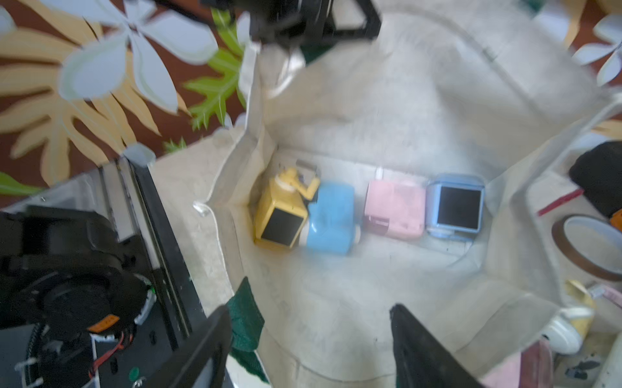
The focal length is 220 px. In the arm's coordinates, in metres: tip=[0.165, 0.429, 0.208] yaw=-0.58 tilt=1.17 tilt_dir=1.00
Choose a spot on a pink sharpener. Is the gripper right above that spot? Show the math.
Pink sharpener: at (394, 217)
Going straight down, the gripper lands at: (312, 354)
Error right in the image ≈ 0.108 m
Error up in the image ≈ 0.144 m
Image right, in the arm's axes = (cos(yaw), sin(yaw)) = (cos(-0.58), sin(-0.58)) = (0.836, -0.548)
Image up, in the arm's axes = (-sin(yaw), cos(yaw)) = (0.548, 0.836)
Move = error right × image right + error up × image up = 0.108 × (0.836, -0.548) + 0.144 × (0.548, 0.836) = (0.169, 0.061) m
New position = tip + move = (0.165, 0.429) + (0.169, 0.061) = (0.334, 0.490) m
Distance to move = √(0.169² + 0.061²) = 0.180 m
Lined up (within 0.02 m)? 0.180 ≥ 0.02, so no
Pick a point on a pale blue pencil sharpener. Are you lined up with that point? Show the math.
Pale blue pencil sharpener: at (329, 233)
Going straight down, the gripper lands at: (312, 354)
Error right in the image ≈ 0.021 m
Error up in the image ≈ 0.116 m
Image right, in the arm's axes = (cos(yaw), sin(yaw)) = (cos(-0.58), sin(-0.58)) = (0.836, -0.548)
Image up, in the arm's axes = (-sin(yaw), cos(yaw)) = (0.548, 0.836)
Move = error right × image right + error up × image up = 0.021 × (0.836, -0.548) + 0.116 × (0.548, 0.836) = (0.081, 0.085) m
New position = tip + move = (0.165, 0.429) + (0.081, 0.085) = (0.246, 0.514) m
Distance to move = √(0.081² + 0.085²) = 0.117 m
Lined up (within 0.02 m)? 0.117 ≥ 0.02, so no
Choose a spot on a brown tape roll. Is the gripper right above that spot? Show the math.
Brown tape roll: at (562, 240)
Going straight down, the gripper lands at: (312, 354)
Error right in the image ≈ 0.363 m
Error up in the image ≈ 0.137 m
Image right, in the arm's axes = (cos(yaw), sin(yaw)) = (cos(-0.58), sin(-0.58)) = (0.836, -0.548)
Image up, in the arm's axes = (-sin(yaw), cos(yaw)) = (0.548, 0.836)
Move = error right × image right + error up × image up = 0.363 × (0.836, -0.548) + 0.137 × (0.548, 0.836) = (0.379, -0.084) m
New position = tip + move = (0.165, 0.429) + (0.379, -0.084) = (0.544, 0.345) m
Distance to move = √(0.379² + (-0.084)²) = 0.388 m
Lined up (within 0.02 m)? 0.388 ≥ 0.02, so no
